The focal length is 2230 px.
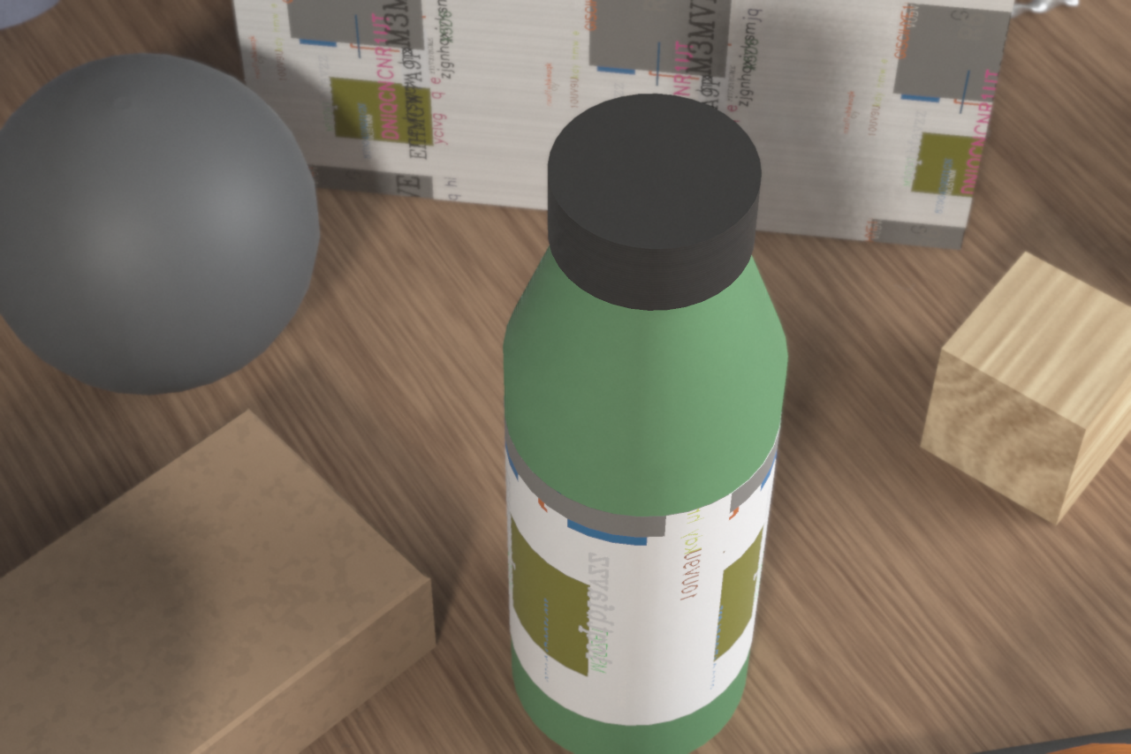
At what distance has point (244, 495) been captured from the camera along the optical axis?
0.409 metres

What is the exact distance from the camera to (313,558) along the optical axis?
15.77 inches

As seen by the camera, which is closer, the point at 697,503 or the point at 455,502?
the point at 697,503

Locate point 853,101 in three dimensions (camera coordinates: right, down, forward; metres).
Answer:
(0.058, -0.055, 0.449)

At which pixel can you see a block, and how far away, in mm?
[1035, 388], 417 mm

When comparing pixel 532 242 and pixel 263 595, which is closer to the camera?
pixel 263 595

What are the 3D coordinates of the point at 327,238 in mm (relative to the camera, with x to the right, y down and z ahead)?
(-51, -30, 481)

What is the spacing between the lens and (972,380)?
0.423 meters

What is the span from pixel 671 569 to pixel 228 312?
4.37 inches

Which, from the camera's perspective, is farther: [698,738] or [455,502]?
[455,502]

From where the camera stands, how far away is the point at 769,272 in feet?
1.561

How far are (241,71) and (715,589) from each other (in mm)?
208

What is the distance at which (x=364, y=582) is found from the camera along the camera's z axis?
0.398 meters

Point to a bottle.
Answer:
(641,431)

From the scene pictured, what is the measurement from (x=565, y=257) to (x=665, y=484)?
0.136 ft

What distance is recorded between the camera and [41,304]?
41.4 cm

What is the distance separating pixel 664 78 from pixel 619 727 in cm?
13.6

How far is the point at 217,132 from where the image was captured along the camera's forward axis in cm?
41.4

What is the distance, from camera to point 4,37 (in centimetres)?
52.0
